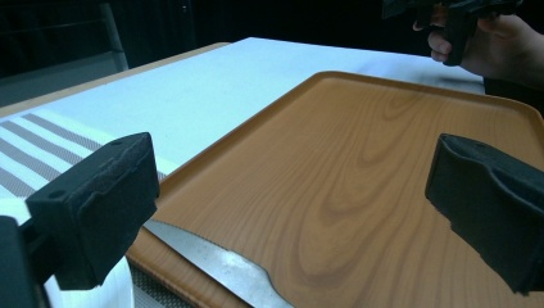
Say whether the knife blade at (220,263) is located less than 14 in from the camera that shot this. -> yes
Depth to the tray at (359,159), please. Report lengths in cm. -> 25.1 cm
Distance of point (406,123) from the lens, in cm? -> 31.0 cm
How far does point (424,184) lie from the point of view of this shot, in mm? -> 222 mm
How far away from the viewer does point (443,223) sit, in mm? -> 187 mm
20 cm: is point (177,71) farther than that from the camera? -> yes
